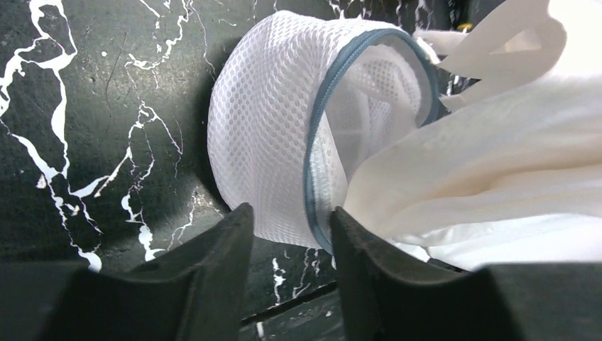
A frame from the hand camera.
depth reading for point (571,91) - 11 cm.
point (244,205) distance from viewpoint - 14 cm.
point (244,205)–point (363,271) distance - 7 cm.
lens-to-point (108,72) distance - 18 cm.
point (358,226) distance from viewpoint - 11 cm.
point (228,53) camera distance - 22 cm.
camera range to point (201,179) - 22 cm.
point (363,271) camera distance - 8 cm.
